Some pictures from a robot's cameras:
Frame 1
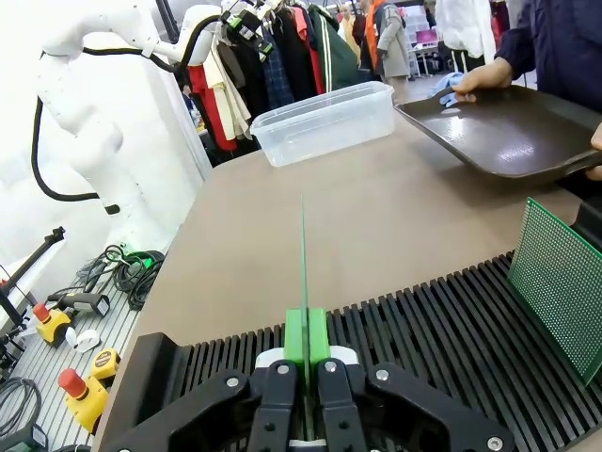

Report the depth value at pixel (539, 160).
Roughly 35.1 cm.
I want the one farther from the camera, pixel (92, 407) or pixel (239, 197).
Pixel (239, 197).
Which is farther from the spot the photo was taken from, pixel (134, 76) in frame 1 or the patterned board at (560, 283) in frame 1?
Pixel (134, 76) in frame 1.
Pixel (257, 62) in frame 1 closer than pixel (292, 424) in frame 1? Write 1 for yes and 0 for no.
0
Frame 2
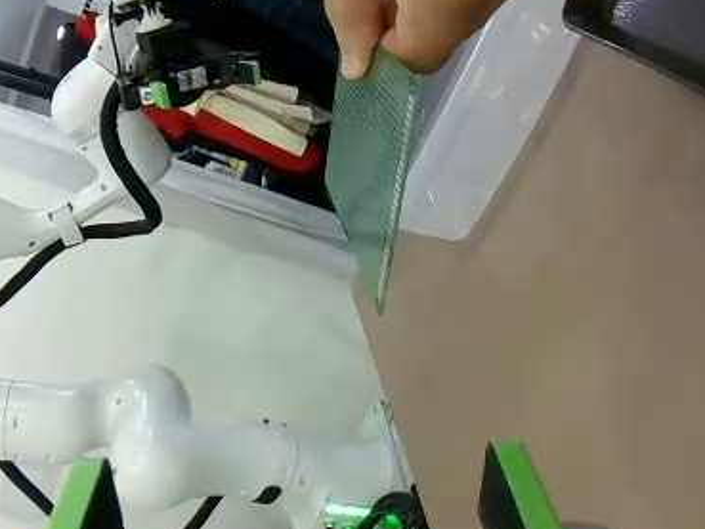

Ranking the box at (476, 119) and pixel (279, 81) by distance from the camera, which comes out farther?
Pixel (279, 81).
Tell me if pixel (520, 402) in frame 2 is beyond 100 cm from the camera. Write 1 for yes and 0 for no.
0
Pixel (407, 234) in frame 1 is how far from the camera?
Roughly 37.3 cm.
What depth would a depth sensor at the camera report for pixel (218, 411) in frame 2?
Roughly 212.0 cm.
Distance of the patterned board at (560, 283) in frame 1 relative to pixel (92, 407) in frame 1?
Roughly 57.6 cm.
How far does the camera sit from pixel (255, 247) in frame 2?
Roughly 196.7 cm.
